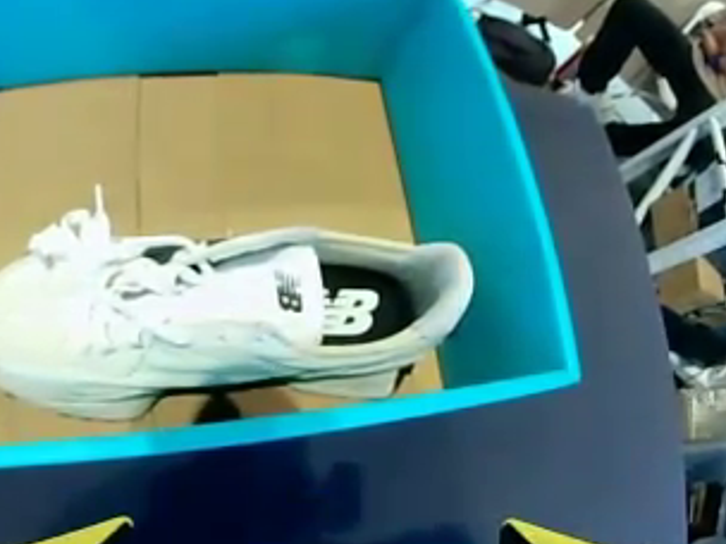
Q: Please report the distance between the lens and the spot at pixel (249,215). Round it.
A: 36 centimetres.
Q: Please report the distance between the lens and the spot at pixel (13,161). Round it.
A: 30 centimetres.
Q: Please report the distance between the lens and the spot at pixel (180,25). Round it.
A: 33 centimetres.
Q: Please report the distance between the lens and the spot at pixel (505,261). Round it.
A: 30 centimetres.
